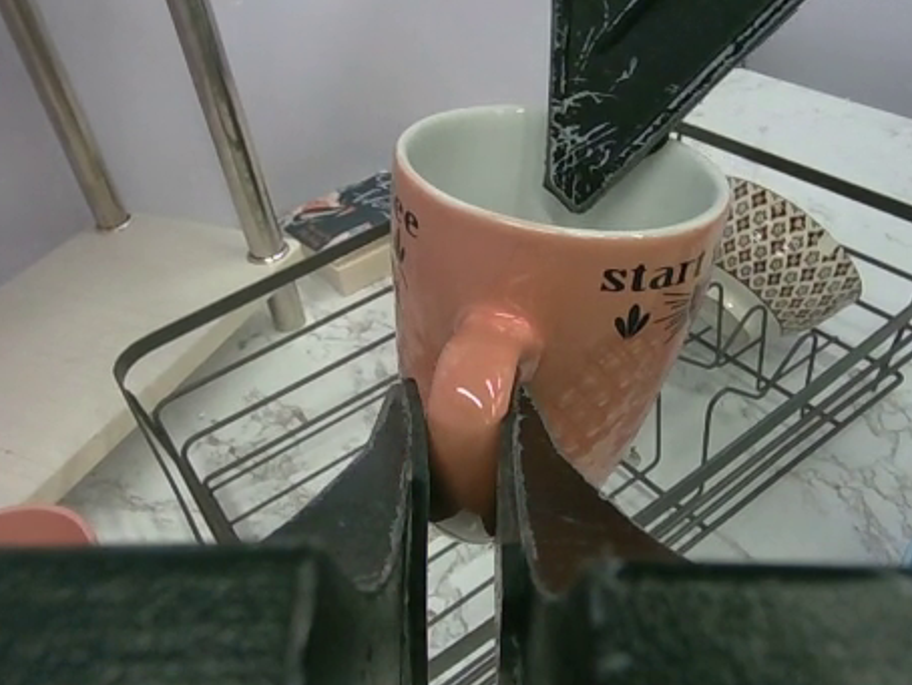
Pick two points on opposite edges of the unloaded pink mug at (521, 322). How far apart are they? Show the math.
Physical size ≈ 5.7 cm
Edge pixels: (398, 322), (688, 322)
Size in the image = 688 - 398 = 290 px
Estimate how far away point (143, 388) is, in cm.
46.3
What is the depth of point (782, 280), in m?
0.44
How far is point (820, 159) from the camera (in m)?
0.72
